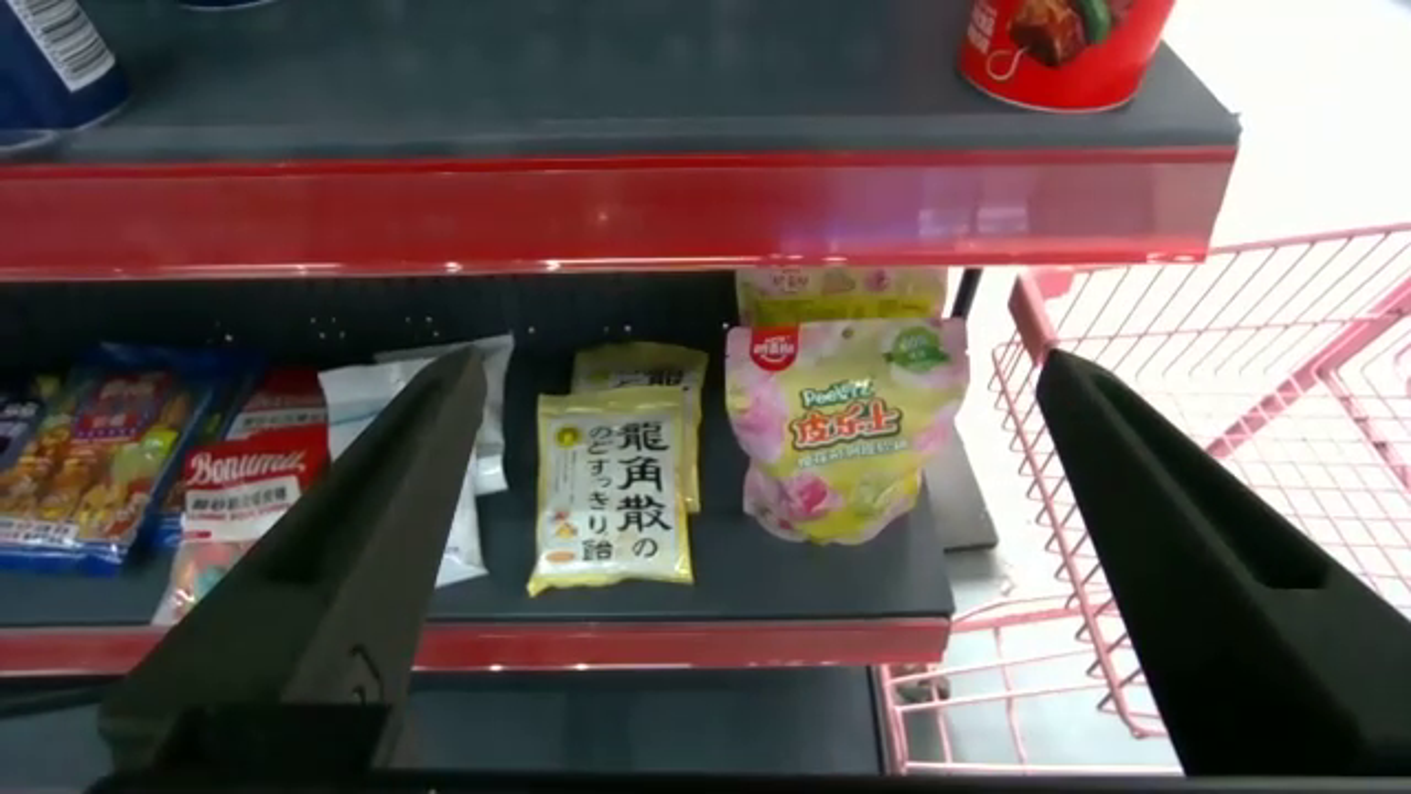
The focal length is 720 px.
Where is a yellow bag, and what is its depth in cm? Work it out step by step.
Location: (609, 526)
Edge pixels: (539, 493), (679, 486)
Size in the image = √((679 − 539)² + (493 − 486)²) = 140 px
True size ≈ 12.5 cm
Depth = focal length × true size / size in the image = 720 × 12.5 / 140 = 64.3 cm
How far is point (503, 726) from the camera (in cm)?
90.4
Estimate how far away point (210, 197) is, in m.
0.246
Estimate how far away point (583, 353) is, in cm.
75.5
